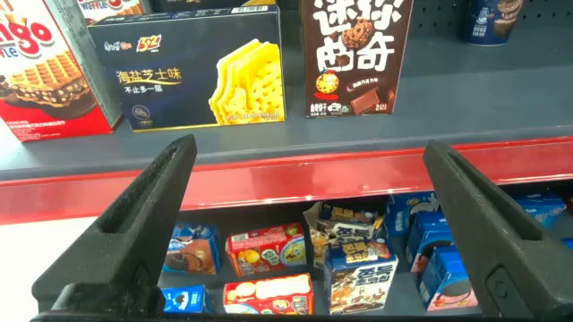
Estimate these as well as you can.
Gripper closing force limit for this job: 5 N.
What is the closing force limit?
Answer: 5 N
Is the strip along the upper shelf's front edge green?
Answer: No, the strip along the shelf's front edge is red.
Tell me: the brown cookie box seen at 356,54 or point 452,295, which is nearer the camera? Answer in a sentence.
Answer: The brown cookie box seen at 356,54 is closer to the camera.
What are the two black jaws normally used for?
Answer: Gripping and picking up objects
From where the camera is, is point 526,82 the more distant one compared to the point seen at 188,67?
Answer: yep
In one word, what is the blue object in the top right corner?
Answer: Can
